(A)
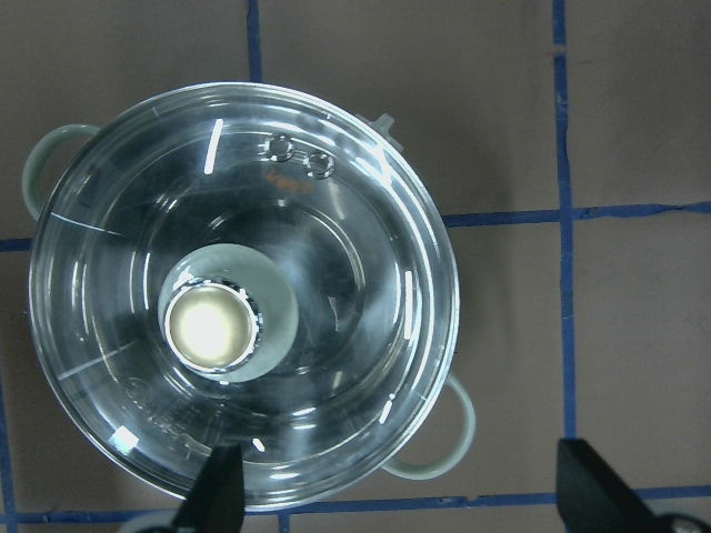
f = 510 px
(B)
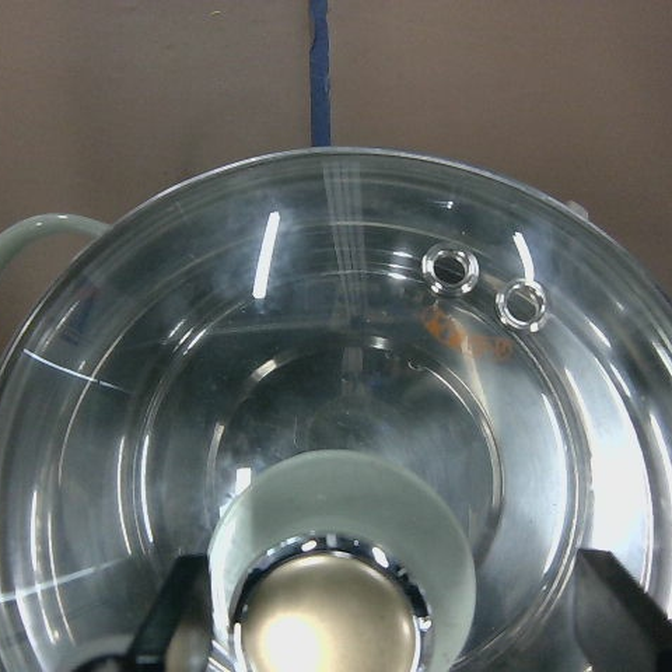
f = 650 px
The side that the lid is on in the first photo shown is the left.
